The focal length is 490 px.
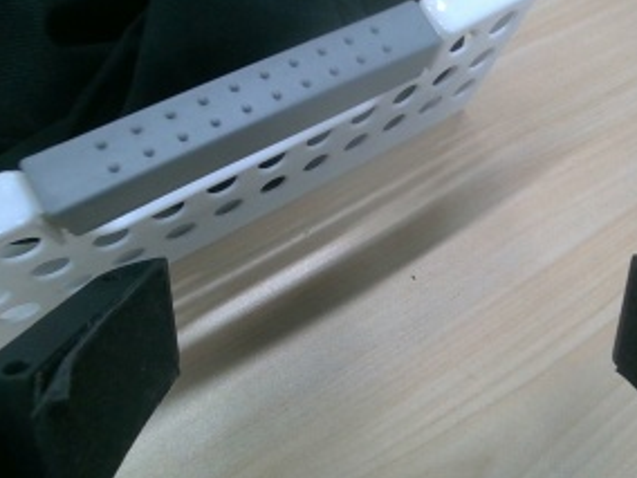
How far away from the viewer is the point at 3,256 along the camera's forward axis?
0.105 meters

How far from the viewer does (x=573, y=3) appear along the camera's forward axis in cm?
21.9

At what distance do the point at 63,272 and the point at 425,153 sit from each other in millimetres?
127

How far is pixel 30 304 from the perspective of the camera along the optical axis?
0.130 metres

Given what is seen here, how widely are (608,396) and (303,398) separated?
0.102 meters

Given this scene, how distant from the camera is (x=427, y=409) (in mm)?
151

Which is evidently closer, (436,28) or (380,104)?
(436,28)

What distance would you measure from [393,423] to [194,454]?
0.060 m

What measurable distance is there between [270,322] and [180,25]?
0.296ft

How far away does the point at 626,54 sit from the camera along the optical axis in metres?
0.210

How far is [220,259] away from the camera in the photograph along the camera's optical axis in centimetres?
16.5

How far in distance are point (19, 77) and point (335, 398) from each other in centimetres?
11.9

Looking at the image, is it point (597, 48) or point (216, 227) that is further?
point (597, 48)

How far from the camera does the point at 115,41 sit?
0.119 metres

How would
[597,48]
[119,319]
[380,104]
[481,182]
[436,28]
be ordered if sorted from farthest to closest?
[597,48] > [481,182] > [380,104] > [436,28] > [119,319]

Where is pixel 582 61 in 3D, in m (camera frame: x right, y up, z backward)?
(0.116, 0.078, -0.207)

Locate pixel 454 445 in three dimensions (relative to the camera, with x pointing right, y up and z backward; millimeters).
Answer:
(42, -64, -148)

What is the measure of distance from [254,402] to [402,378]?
0.154ft

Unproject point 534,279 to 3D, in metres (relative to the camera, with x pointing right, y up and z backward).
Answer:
(0.077, -0.014, -0.169)

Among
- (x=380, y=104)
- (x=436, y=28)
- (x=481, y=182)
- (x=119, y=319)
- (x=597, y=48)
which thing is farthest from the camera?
(x=597, y=48)

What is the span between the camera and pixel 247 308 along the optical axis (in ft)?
0.522

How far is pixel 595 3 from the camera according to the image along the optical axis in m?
0.220

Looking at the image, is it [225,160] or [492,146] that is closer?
[225,160]
